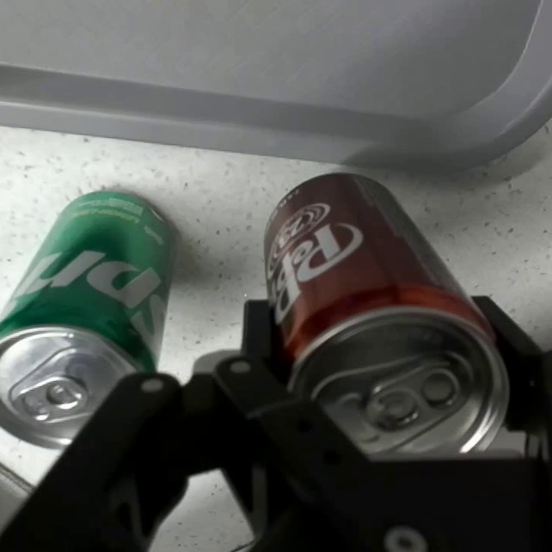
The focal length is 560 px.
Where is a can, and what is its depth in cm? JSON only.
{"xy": [74, 336], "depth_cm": 17.1}
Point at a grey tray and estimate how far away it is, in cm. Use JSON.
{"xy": [340, 81], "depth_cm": 23.8}
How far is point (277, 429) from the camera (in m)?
0.093
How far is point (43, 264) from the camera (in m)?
0.201
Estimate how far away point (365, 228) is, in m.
0.165
